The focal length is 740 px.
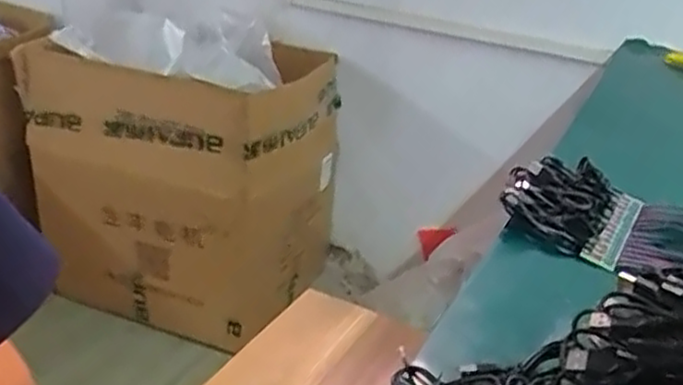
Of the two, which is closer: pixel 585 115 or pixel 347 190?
pixel 585 115

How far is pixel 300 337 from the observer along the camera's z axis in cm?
94.9

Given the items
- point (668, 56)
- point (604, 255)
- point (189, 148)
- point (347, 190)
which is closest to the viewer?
point (604, 255)

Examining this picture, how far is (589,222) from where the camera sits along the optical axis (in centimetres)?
70.8

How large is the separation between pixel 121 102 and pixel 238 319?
19.41 inches

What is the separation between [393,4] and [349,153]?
458 millimetres

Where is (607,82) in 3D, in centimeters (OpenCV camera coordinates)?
(47.3, -19.5, 128.5)

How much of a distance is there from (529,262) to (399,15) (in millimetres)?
872

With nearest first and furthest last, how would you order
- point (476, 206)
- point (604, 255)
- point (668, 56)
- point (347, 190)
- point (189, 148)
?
point (604, 255) → point (668, 56) → point (189, 148) → point (476, 206) → point (347, 190)

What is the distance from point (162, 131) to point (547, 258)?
95.3cm

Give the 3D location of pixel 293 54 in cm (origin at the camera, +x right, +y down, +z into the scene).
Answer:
(-10.5, -30.0, 161.5)

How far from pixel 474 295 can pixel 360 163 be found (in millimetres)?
1112

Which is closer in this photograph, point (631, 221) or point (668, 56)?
point (631, 221)

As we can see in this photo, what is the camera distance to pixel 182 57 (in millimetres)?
1504

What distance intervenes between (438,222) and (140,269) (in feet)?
2.171

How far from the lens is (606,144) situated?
1.325 metres

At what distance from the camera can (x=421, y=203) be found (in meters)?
1.717

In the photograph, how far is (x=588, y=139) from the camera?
1348 mm

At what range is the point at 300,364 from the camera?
93.7 centimetres

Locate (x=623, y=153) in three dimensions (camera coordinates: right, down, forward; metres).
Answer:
(0.508, -0.070, 1.303)

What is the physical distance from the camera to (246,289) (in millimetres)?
1543

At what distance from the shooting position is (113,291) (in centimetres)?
160.2

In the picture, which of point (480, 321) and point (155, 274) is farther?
point (155, 274)
